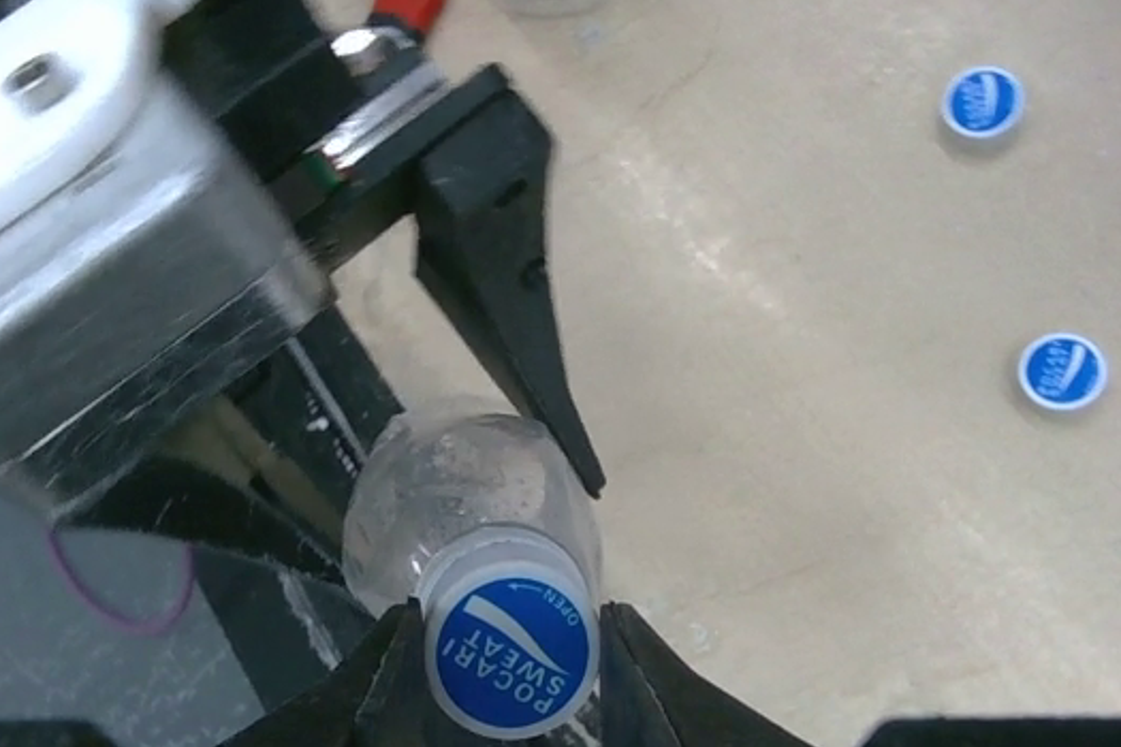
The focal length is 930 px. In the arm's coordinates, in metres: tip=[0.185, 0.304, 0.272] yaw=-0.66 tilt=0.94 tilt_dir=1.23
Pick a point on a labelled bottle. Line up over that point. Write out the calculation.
Labelled bottle: pixel (468, 536)
Going straight down, the gripper lands at: (513, 627)
Error right in the picture ~ -0.012 m
Error up in the picture ~ 0.014 m
Picture right, in the arm's axes = (cos(yaw), sin(yaw)) = (cos(-0.66), sin(-0.66)) = (0.790, -0.613)
Picture up, in the arm's axes = (-sin(yaw), cos(yaw)) = (0.613, 0.790)
Move = error right * picture right + error up * picture up = -0.012 * (0.790, -0.613) + 0.014 * (0.613, 0.790) = (-0.001, 0.018) m
Target = tip + move = (0.185, 0.304) + (-0.001, 0.018) = (0.184, 0.322) m
Distance to move = sqrt((-0.001)**2 + 0.018**2) = 0.018 m
Lined up already (within 0.02 m)? 0.018 < 0.02, so yes
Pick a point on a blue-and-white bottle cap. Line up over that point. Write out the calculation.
Blue-and-white bottle cap: pixel (1060, 361)
Going straight down, the gripper lands at: (513, 627)
Error right in the picture ~ 0.116 m
Error up in the picture ~ 0.076 m
Picture right, in the arm's axes = (cos(yaw), sin(yaw)) = (cos(-0.66), sin(-0.66)) = (0.790, -0.613)
Picture up, in the arm's axes = (-sin(yaw), cos(yaw)) = (0.613, 0.790)
Move = error right * picture right + error up * picture up = 0.116 * (0.790, -0.613) + 0.076 * (0.613, 0.790) = (0.138, -0.011) m
Target = tip + move = (0.185, 0.304) + (0.138, -0.011) = (0.323, 0.293) m
Distance to move = sqrt(0.138**2 + (-0.011)**2) = 0.138 m
Lined up already (within 0.02 m)? 0.138 >= 0.02, so no
